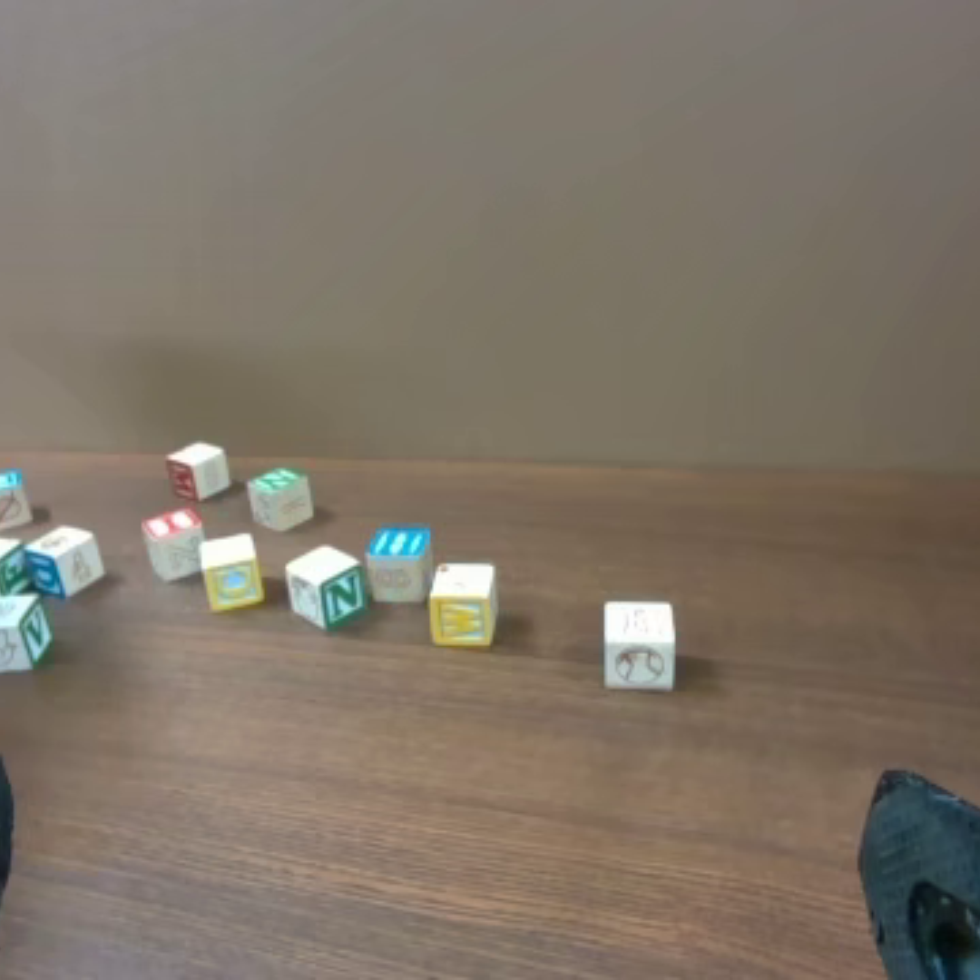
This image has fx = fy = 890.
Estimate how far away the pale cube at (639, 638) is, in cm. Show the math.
Real size: about 3.8 cm
Opposite edges: (639, 602), (639, 687)
Apparent size = 687 - 602 = 85 px
Depth = focal length * real size / apparent size = 890 * 3.8 / 85 = 39.8 cm
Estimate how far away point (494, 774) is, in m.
0.36
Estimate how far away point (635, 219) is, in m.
0.56
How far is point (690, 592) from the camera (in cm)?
47.2
